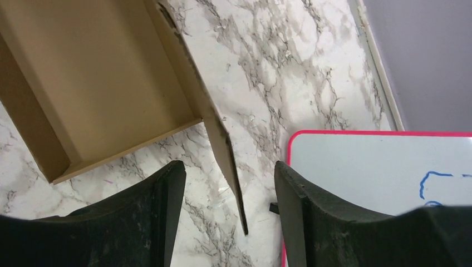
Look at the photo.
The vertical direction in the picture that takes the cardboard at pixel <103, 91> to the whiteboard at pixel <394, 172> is down.
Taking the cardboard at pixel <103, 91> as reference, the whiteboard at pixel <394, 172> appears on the right side in the photo.
